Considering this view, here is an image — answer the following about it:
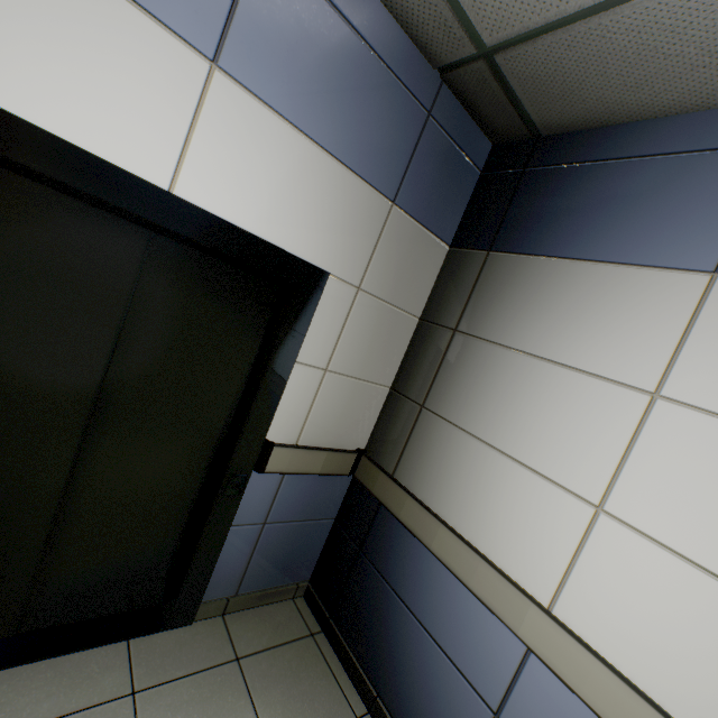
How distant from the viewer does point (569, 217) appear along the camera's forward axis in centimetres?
181

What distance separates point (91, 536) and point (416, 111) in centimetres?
267

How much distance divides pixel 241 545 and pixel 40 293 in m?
1.63

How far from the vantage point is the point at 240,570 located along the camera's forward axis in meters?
2.16

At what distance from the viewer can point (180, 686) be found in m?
1.73

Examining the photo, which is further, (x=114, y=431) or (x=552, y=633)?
(x=114, y=431)

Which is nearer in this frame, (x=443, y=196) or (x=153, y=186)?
(x=153, y=186)

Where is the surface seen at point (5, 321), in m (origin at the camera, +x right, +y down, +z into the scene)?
(-1.28, -0.14, 1.29)

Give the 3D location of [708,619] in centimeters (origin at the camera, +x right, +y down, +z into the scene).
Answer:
(113, 85, 116)

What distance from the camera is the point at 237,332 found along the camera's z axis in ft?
5.94

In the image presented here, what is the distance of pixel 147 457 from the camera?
175cm

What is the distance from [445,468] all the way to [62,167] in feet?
6.74

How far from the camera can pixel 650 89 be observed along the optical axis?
4.92ft

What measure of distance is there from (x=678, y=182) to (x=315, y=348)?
178 centimetres

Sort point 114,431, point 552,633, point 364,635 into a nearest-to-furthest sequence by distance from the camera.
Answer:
point 552,633 → point 114,431 → point 364,635

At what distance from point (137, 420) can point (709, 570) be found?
228 cm

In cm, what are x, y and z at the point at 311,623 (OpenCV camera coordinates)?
(-31, 173, 236)

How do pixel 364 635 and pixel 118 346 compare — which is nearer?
pixel 118 346

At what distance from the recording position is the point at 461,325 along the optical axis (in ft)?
6.96

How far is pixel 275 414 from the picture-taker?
6.43ft

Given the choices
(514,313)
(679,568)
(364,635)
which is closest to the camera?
(679,568)

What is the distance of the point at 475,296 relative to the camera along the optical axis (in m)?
2.10

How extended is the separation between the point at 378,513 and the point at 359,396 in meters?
0.74
